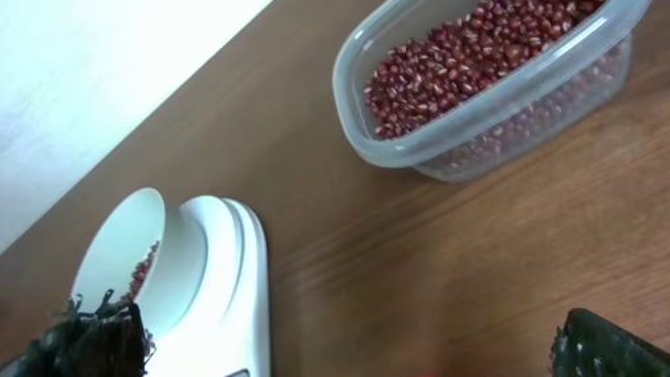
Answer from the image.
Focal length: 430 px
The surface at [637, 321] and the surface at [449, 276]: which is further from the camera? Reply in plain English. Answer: The surface at [449, 276] is farther.
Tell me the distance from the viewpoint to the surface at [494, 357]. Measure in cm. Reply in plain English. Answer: Estimated at 21.0 cm.
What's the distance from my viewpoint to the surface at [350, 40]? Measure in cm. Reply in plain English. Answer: I'd estimate 26.6 cm.
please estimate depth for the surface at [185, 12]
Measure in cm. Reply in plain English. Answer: I'd say 56.6 cm.
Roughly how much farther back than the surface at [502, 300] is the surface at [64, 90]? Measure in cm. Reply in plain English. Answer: Around 41.4 cm, I think.
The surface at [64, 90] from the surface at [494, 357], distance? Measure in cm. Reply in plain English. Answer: Around 67.0 cm.
